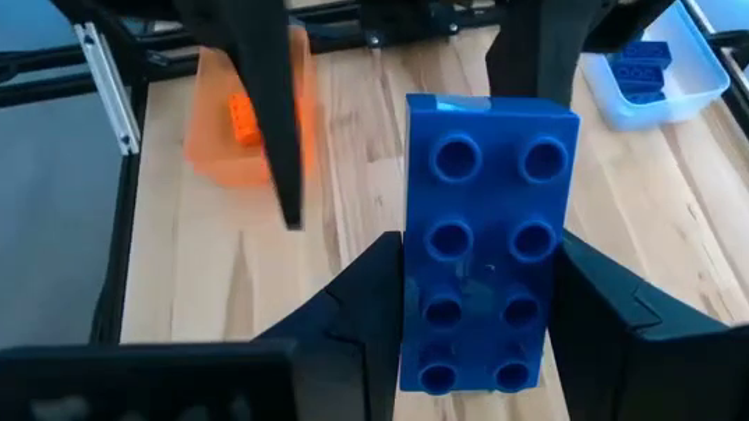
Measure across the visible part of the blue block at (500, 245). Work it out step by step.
Actual span: about 3.0 cm
Edge pixels: (405, 243), (554, 247)
Span in the image = sqrt((554 - 405)^2 + (247 - 243)^2) = 149 px
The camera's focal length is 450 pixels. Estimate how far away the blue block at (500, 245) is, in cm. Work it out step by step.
Depth = focal length * actual span / span in the image = 450 * 3.0 / 149 = 9.1 cm
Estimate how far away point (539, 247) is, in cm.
9.2
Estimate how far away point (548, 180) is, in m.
0.087
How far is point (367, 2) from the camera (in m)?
0.141
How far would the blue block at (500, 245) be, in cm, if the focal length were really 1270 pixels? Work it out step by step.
Depth = focal length * actual span / span in the image = 1270 * 3.0 / 149 = 25.6 cm
